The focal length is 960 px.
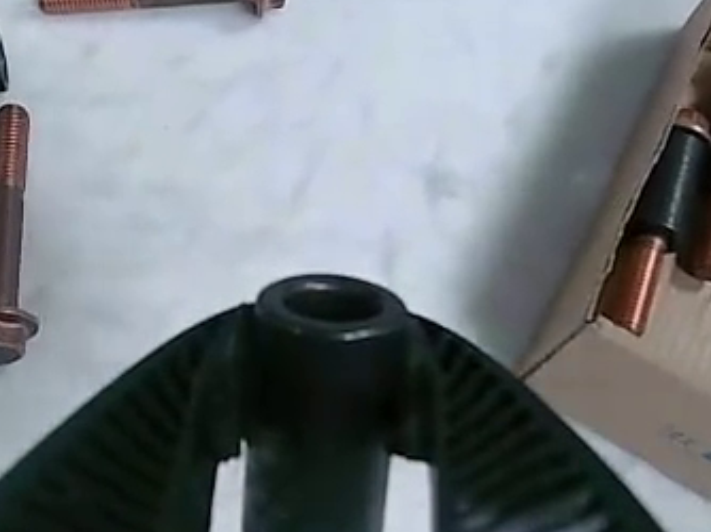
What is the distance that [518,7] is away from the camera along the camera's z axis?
291 mm

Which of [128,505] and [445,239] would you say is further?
[445,239]

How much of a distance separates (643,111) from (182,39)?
0.137m

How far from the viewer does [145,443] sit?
104 millimetres

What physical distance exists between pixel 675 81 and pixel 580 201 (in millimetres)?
41

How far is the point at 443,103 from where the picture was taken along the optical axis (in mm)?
275

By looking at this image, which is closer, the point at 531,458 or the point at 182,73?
the point at 531,458

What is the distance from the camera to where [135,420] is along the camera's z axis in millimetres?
109

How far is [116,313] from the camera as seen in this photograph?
0.241 meters

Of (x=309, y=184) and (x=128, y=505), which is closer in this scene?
(x=128, y=505)

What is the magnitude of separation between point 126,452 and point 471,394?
0.132ft

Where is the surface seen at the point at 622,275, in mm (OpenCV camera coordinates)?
(69, 2, 254)

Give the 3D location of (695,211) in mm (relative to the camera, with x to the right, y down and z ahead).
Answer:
(93, -15, 268)

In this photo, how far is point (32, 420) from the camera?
0.229 metres

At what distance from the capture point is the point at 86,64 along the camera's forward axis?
0.265 m

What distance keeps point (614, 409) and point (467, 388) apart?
4.82 inches

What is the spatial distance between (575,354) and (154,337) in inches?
3.99

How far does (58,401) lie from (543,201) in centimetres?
13.8

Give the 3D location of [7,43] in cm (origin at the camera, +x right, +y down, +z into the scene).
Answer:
(-9.7, -6.2, 26.4)

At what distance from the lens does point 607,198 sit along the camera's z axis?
0.266 meters

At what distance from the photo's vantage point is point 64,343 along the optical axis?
23.6 cm
